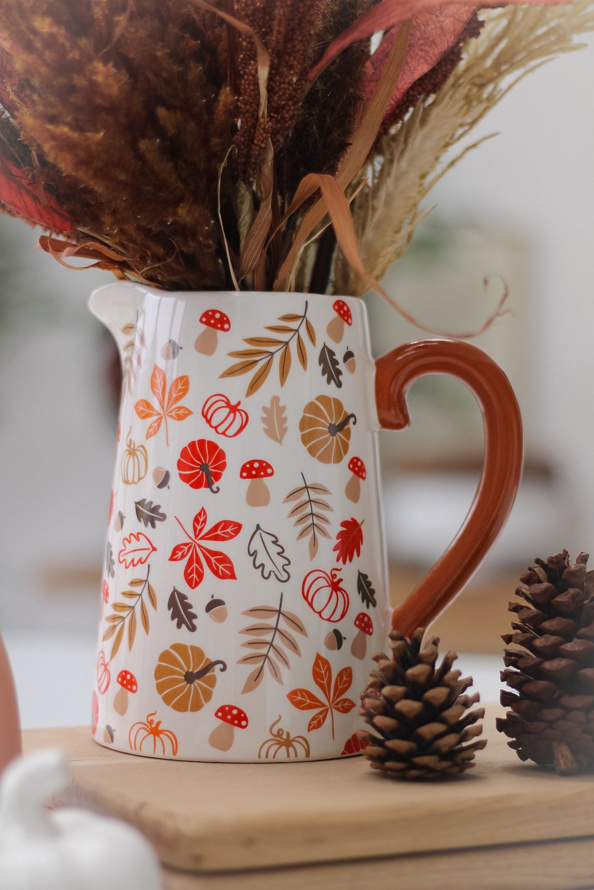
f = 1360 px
Tell me the distance from the viewpoint to the ceramic jug.
Options: 43 cm | 60 cm
60 cm
i need the depth for the point at x=97, y=15
Options: 56 cm | 107 cm | 29 cm
56 cm
Please estimate how far the pine cone at x=419, y=713 lies from the ceramic jug at x=264, y=521.
Options: 21 cm | 11 cm
11 cm
Could you estimate how far the pine cone at x=419, y=713 is from the camera?
Options: 55 cm | 111 cm | 224 cm
55 cm
